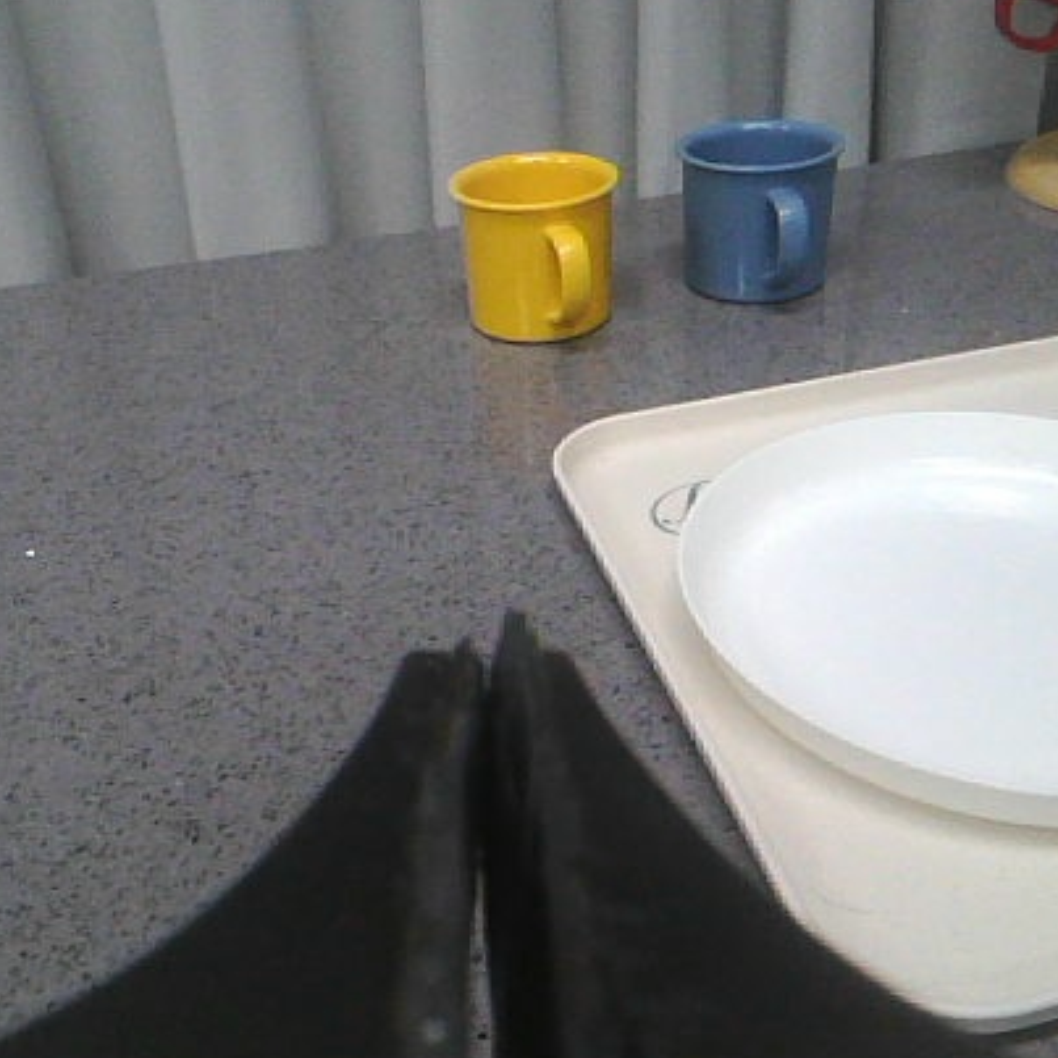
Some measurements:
Q1. In terms of width, is the yellow mug smaller than 10 cm?
A: No B: Yes
A1. B

Q2. Given that the white plate @ <1030, 620> won't move, must the yellow mug go left or right to reach it?
A: left B: right
A2. B

Q3. If the gripper picked up the tray @ <1006, 928>, would it bring it closer to the camera or farther from the camera to place it at the yellow mug?
A: closer B: farther
A3. B

Q4. Toward the tray @ <1006, 928>: must the yellow mug shift left or right in the frame?
A: right B: left
A4. A

Q5. For reaching the yellow mug, does the white plate @ <1030, 620> go up or down in the picture?
A: down B: up
A5. B

Q6. As the frame is displayed, does the tray @ <1006, 928> sit down or up from the white plate @ <1030, 620>?
A: down B: up
A6. A

